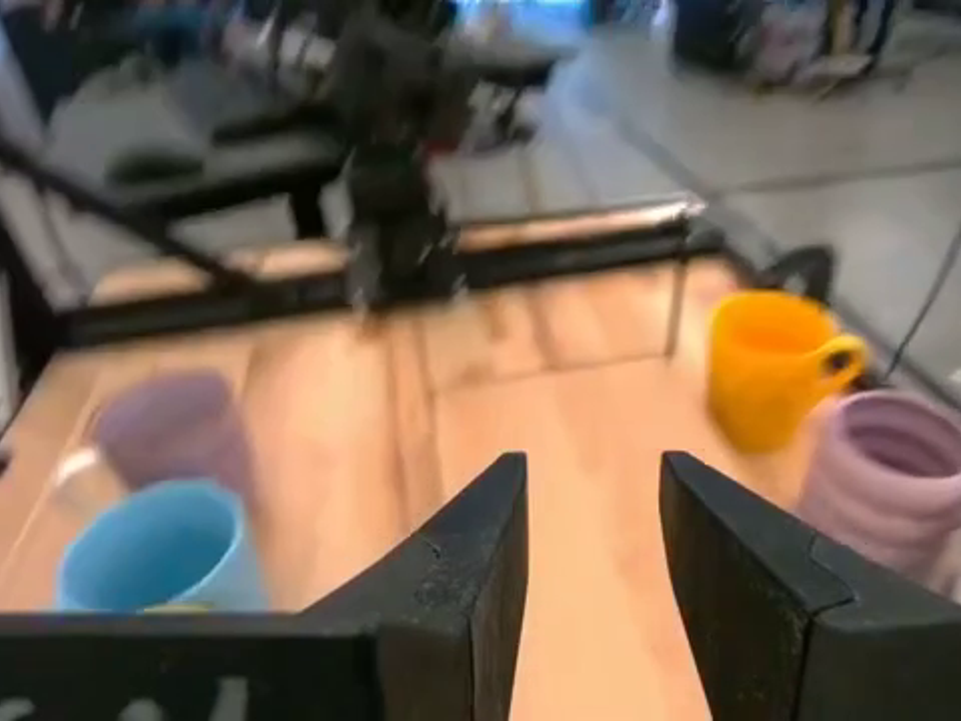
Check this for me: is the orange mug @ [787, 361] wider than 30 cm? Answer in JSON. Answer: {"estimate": false}
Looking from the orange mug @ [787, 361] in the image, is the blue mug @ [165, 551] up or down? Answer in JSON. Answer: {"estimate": "down"}
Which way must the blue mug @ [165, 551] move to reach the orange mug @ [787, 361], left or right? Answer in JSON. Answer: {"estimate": "right"}
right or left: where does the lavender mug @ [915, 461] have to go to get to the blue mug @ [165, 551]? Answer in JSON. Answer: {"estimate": "left"}
